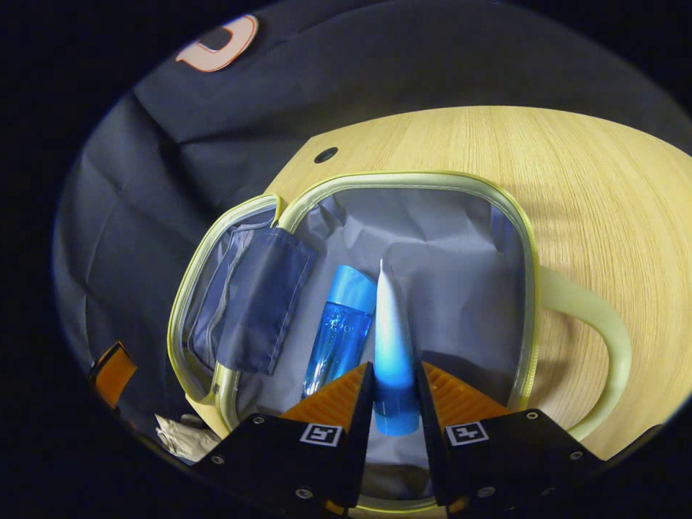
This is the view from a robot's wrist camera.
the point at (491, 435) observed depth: 1.8in
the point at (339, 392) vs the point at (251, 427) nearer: the point at (251, 427)
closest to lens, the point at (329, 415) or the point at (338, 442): the point at (338, 442)
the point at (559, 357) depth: 4.8in
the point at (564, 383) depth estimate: 4.2in
